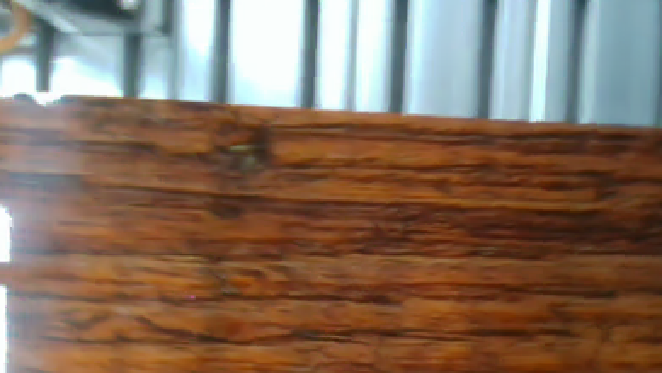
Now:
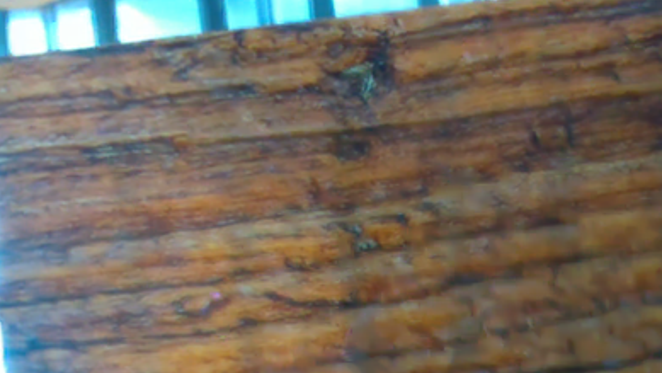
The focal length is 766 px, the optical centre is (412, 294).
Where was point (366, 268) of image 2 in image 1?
[225, 310]
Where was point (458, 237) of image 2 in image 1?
[304, 298]
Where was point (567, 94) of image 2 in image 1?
[406, 197]
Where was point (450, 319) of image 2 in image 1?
[288, 365]
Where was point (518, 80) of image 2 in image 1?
[368, 180]
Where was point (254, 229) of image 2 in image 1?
[137, 262]
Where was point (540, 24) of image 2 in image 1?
[396, 137]
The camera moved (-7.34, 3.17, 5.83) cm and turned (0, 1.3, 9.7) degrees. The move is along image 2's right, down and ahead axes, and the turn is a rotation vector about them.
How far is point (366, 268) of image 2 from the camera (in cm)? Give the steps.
In image 1: (225, 310)
Lens distortion: small
Without the rotation = (225, 310) rotated by (0, -1.3, -9.7) degrees = (212, 343)
Shift in x = 212 - 366 = -154 px
Pixels from centre = 212 - 412 = -200 px
Depth = (focal length × move right - pixels from centre × move ahead) / shift = (766 × (-7.34) - (-200) × 5.83) / (-154) = (-5622.44 - (-1166)) / (-154) = -4456.44 / (-154) = 28.9 cm
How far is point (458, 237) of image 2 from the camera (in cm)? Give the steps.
In image 1: (304, 298)
Lens distortion: small
Without the rotation = (304, 298) rotated by (0, -1.3, -9.7) degrees = (289, 318)
Shift in x = 289 - 458 = -169 px
Pixels from centre = 289 - 412 = -123 px
Depth = (focal length × move right - pixels from centre × move ahead) / shift = (766 × (-7.34) - (-123) × 5.83) / (-169) = (-5622.44 - (-717.09)) / (-169) = -4905.35 / (-169) = 29.0 cm
